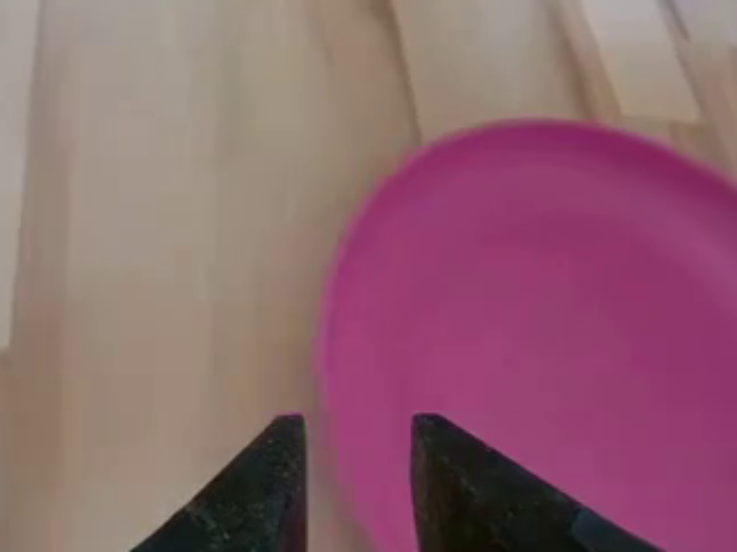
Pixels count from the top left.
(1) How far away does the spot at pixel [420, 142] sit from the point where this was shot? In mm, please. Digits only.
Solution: 282
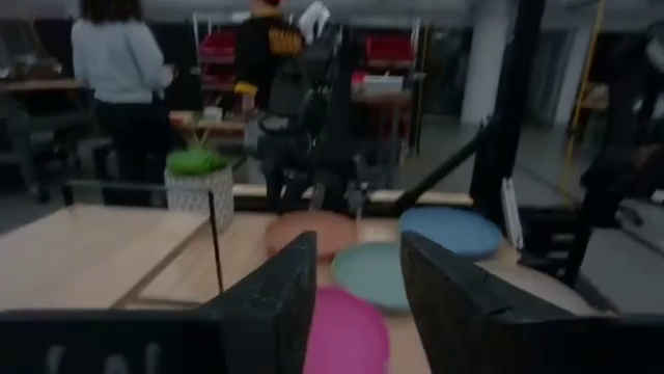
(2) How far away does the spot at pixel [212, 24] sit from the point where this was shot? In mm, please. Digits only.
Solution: 3627
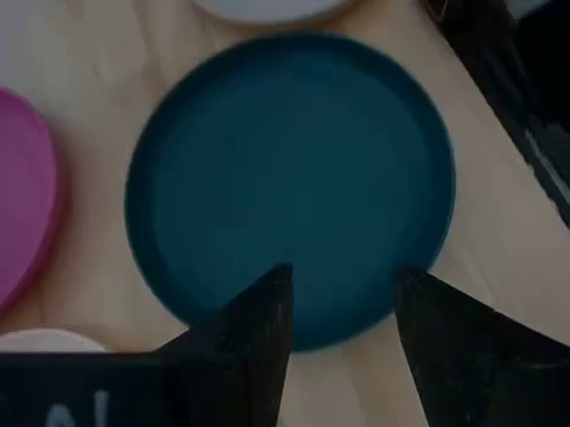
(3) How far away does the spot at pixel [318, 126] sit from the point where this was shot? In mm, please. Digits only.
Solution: 253
